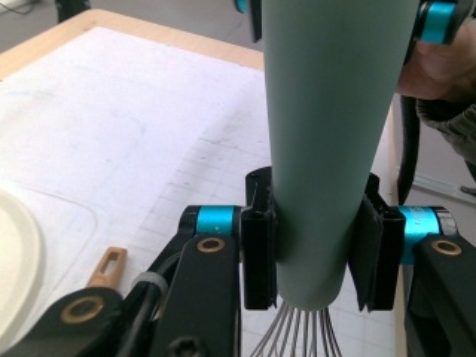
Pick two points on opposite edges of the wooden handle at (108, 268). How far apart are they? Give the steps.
True span ≈ 1.8 cm
Edges: (98, 265), (121, 272)
Span in the image = √((121 - 98)² + (272 - 265)²) = 24 px
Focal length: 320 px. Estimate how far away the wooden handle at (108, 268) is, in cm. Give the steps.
Distance = focal length · true span / span in the image = 320 · 1.8 / 24 = 24.0 cm
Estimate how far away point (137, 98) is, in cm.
42.4
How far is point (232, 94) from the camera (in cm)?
46.8
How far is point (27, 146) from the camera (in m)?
0.34
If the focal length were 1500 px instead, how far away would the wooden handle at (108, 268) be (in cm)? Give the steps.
Distance = focal length · true span / span in the image = 1500 · 1.8 / 24 = 112.5 cm
